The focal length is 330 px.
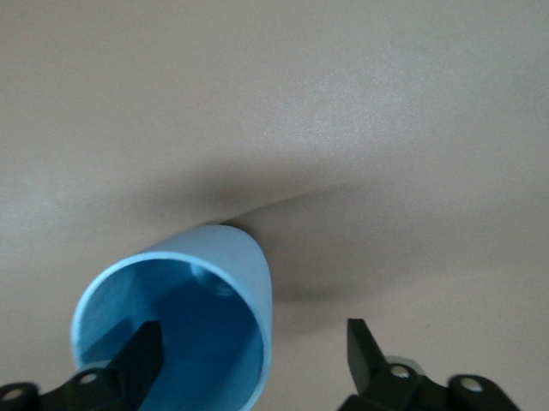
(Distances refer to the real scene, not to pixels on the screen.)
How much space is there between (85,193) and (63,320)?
0.328 ft

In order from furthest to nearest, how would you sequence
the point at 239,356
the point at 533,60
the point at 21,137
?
the point at 21,137 > the point at 533,60 > the point at 239,356

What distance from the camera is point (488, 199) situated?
21.3cm

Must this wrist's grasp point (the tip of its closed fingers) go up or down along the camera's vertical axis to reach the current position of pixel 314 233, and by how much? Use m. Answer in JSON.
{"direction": "up", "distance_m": 0.042}

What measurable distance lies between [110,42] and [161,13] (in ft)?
0.127

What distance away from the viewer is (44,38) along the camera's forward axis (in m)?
0.214

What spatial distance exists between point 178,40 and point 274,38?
6.1cm

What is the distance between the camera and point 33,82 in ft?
0.720

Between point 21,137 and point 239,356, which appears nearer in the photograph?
point 239,356

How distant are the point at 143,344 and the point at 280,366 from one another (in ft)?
0.456

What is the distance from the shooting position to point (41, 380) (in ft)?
0.843

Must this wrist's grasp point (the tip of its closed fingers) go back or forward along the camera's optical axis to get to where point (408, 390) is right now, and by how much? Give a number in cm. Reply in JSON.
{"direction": "back", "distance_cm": 6.7}

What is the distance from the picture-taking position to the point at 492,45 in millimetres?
198

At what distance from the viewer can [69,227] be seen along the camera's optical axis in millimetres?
235

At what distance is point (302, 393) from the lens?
0.244m

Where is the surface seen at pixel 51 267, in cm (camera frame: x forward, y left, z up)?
(24.1, 16.5, -4.5)

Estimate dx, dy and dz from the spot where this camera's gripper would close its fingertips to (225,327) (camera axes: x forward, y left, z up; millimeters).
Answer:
(38, 21, -14)

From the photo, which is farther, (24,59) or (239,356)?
(24,59)

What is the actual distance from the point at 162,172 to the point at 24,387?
5.74 inches

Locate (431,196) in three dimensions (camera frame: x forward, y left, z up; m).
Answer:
(0.215, -0.100, 0.007)

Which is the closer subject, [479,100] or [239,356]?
[239,356]

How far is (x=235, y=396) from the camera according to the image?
5.52 inches

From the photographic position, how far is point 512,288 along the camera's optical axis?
0.726ft

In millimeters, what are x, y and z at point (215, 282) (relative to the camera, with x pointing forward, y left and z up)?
(234, 43, -54)

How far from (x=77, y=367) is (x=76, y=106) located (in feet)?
0.551

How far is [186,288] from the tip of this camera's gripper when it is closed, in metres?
0.077

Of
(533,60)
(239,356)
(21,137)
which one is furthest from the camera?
(21,137)
